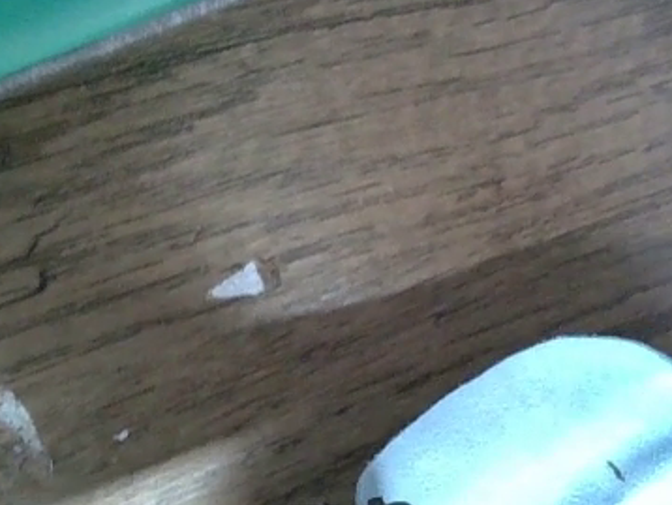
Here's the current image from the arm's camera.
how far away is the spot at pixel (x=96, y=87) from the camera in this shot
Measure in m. 0.099 metres from the camera.
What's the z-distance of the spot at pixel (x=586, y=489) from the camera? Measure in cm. The depth is 11.0 centimetres.
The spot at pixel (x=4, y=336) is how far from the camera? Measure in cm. About 10.0 centimetres.
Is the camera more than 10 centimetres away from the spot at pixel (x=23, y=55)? nope
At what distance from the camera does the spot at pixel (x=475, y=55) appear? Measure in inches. Maybe 4.5 inches.
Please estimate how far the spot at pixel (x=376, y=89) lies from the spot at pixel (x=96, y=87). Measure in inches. They're about 1.6 inches apart.
